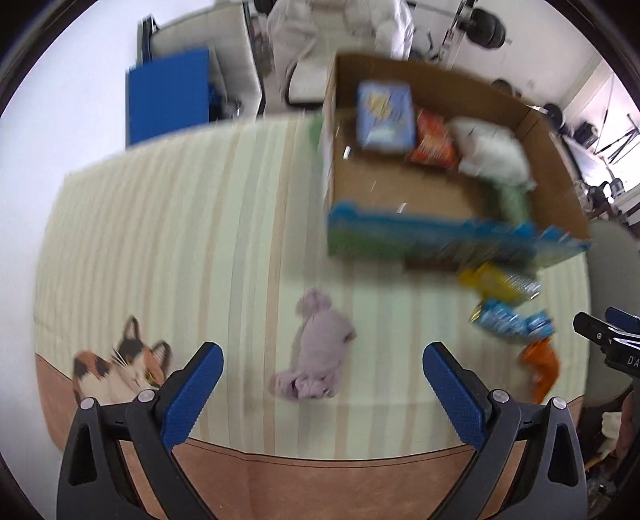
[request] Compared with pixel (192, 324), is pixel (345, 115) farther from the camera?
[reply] Yes
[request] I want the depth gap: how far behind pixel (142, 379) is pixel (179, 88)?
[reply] 27.2 cm behind.
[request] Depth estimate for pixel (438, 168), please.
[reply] Looks like 29.4 cm.
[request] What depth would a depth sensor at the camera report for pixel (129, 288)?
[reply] I'd estimate 26.8 cm.
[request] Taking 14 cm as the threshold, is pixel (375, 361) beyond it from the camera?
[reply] Yes
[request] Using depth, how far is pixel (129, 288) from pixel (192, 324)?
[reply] Roughly 12.5 cm.
